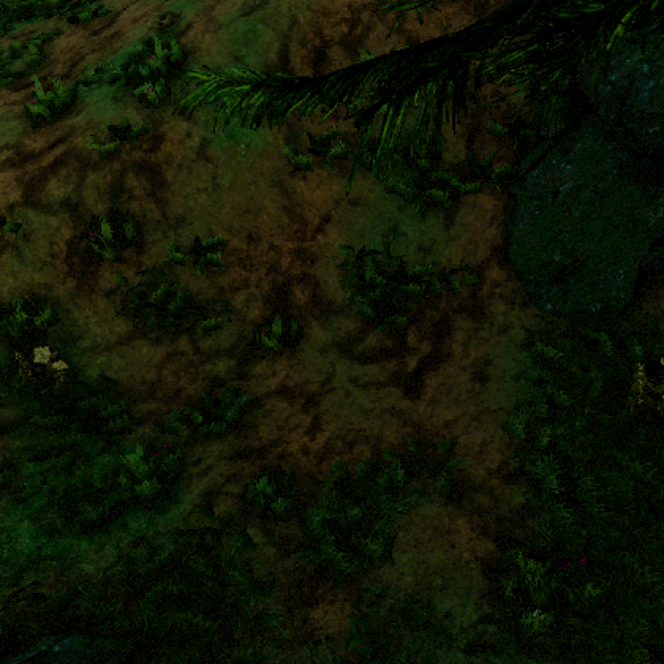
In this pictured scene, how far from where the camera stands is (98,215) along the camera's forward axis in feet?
22.2

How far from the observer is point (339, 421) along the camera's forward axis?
5.35 meters

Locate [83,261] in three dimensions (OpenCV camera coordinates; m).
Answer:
(-3.15, -0.89, 6.69)

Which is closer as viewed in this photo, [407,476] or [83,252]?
[407,476]

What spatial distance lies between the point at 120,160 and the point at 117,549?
16.1 ft

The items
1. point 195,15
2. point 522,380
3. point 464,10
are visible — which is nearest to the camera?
point 522,380

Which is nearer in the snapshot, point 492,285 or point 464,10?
point 492,285

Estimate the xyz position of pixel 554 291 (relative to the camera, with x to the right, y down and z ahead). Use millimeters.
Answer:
(2603, -467, 5758)

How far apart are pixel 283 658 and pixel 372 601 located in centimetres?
69

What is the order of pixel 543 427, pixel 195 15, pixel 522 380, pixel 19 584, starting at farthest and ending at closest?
pixel 195 15, pixel 522 380, pixel 543 427, pixel 19 584

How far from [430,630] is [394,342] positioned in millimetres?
3339

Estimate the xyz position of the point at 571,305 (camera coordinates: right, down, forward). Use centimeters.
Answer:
(275, -30, 563)

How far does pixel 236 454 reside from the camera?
5095 millimetres

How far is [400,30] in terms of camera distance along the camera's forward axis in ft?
23.2

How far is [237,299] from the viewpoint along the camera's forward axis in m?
6.78

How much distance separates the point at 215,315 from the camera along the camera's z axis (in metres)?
6.73

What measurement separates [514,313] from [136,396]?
4578 millimetres

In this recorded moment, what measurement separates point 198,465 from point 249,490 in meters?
0.79

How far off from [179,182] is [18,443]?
365cm

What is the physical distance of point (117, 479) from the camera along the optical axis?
467 centimetres

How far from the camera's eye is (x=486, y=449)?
186 inches

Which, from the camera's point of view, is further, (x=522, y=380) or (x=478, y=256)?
(x=478, y=256)

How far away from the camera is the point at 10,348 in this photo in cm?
633
